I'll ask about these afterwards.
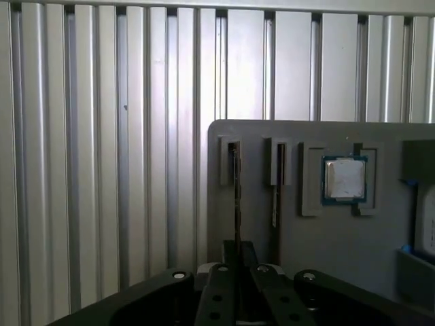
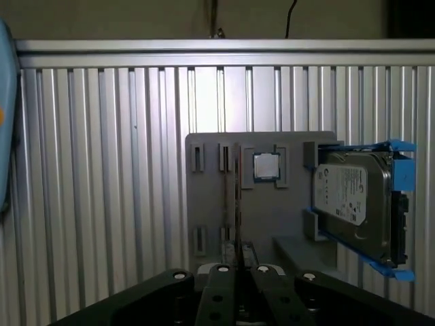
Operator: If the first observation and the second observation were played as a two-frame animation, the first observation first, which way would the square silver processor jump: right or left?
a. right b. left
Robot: b
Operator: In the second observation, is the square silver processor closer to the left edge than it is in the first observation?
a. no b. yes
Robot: b
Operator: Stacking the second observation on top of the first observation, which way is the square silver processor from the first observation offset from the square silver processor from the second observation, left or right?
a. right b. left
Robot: a
